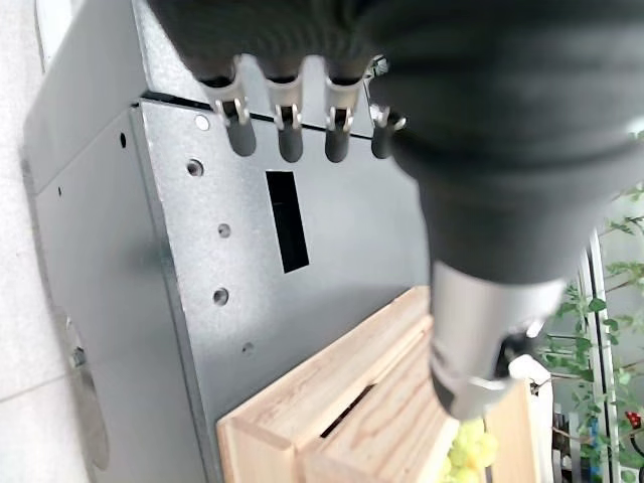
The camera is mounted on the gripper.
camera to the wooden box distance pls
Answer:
I'd say 184 mm.
